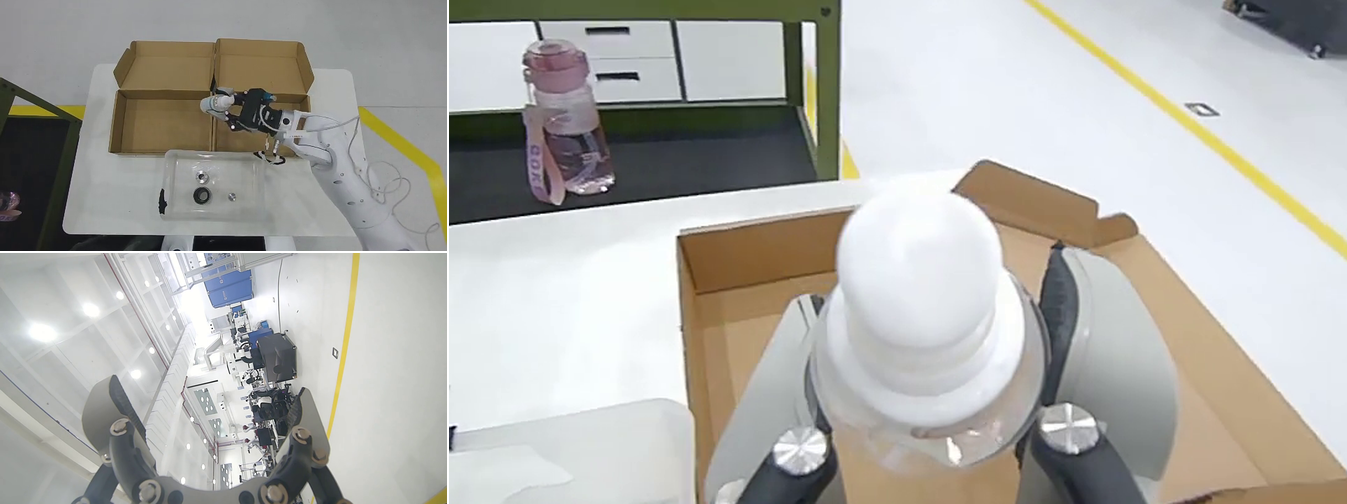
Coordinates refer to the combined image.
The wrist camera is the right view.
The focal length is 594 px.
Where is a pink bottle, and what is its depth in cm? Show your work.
Location: (566, 131)
Edge pixels: (540, 39), (576, 196)
Apparent span = √((576 − 540)² + (196 − 39)²) = 161 px
Physical span ≈ 22.5 cm
Depth = focal length × physical span / apparent span = 594 × 22.5 / 161 = 83.0 cm
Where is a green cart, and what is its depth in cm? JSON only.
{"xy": [514, 1], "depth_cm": 55.7}
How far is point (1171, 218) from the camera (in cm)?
173.6
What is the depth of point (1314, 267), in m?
1.67
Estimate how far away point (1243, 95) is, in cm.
254.9
